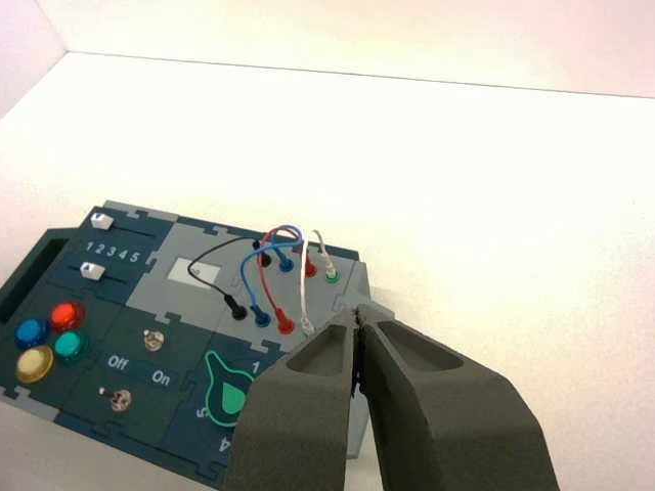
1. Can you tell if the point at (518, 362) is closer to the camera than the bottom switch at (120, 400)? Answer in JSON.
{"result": false}
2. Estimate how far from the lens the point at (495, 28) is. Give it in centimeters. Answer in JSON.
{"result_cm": 55.6}
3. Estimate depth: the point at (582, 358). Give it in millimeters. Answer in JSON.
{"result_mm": 399}
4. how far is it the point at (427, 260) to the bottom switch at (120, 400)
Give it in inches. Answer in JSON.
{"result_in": 12.8}
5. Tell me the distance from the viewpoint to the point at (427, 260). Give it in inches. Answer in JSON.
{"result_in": 18.9}
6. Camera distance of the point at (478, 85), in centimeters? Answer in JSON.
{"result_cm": 63.2}
